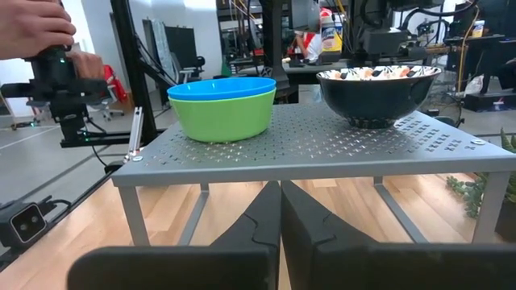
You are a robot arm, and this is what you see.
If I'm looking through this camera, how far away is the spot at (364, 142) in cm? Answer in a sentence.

The spot at (364, 142) is at a depth of 24.1 centimetres.

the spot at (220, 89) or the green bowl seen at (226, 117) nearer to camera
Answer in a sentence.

The spot at (220, 89) and the green bowl seen at (226, 117) differ in depth, and the closer of them is the green bowl seen at (226, 117).

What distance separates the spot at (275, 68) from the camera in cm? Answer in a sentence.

The camera sees the spot at (275, 68) at a depth of 69.3 centimetres.

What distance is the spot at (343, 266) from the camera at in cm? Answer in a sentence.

The distance between the lens and the spot at (343, 266) is 4.8 centimetres.

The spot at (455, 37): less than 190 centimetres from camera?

Nope.

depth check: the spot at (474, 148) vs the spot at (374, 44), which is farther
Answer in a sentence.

In terms of distance to the camera, between the spot at (474, 148) and the spot at (374, 44) the larger belongs to the spot at (374, 44).

